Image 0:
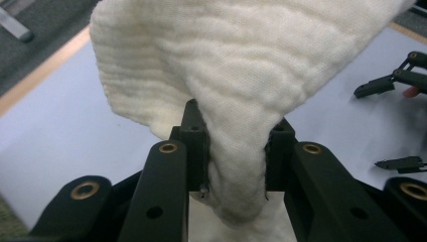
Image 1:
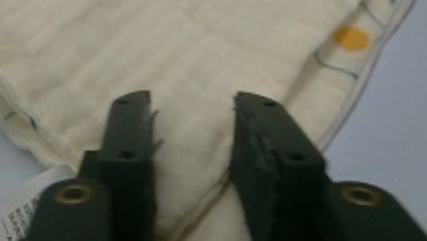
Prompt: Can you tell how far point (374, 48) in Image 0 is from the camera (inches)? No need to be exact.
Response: Looks like 12 in.

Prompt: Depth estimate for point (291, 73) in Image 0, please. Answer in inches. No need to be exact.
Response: 3 in, roughly.

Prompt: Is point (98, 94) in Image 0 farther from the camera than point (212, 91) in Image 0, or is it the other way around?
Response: It would be point (98, 94) in Image 0.

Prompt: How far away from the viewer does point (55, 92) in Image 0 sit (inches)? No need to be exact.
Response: Approximately 12 in.

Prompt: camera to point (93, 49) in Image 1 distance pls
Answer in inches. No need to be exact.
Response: Depth: 5 in.

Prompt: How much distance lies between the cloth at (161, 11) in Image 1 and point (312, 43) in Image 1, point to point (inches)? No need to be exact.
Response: Just about 2 in.

